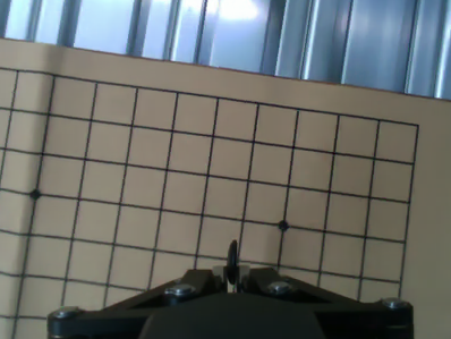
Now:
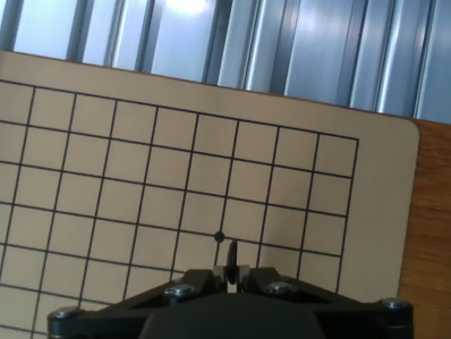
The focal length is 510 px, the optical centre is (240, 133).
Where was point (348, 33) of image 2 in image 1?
[402, 25]
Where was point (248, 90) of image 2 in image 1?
[306, 79]
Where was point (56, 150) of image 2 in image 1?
[120, 144]
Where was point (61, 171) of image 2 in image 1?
[126, 165]
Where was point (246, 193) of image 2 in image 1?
[308, 181]
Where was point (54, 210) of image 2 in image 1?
[120, 203]
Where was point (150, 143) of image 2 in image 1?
[211, 134]
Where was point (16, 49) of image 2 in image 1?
[76, 45]
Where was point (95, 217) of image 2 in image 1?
[161, 209]
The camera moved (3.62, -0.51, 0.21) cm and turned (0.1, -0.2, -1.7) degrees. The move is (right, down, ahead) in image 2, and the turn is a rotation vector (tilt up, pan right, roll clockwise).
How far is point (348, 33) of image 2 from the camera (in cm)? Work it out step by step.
In image 1: (402, 25)
Lens distortion: small
Corrected for the turn = (402, 25) rotated by (-0.1, 0.2, 1.7) degrees = (407, 31)
Shift in x = 407 − 348 = 59 px
Pixels from centre = 407 − 240 = 167 px
Depth = (focal length × move right − pixels from centre × move ahead) ÷ shift = (510 × 3.62 − 167 × 0.21) ÷ 59 = (1846.2 − 35.07) ÷ 59 = 1811.13 ÷ 59 = 30.7 cm
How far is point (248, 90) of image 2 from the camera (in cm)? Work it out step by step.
In image 1: (306, 79)
Lens distortion: small
Corrected for the turn = (306, 79) rotated by (-0.1, 0.2, 1.7) degrees = (309, 82)
Shift in x = 309 − 248 = 61 px
Pixels from centre = 309 − 240 = 69 px
Depth = (focal length × move right − pixels from centre × move ahead) ÷ shift = (510 × 3.62 − 69 × 0.21) ÷ 61 = (1846.2 − 14.49) ÷ 61 = 1831.71 ÷ 61 = 30.0 cm
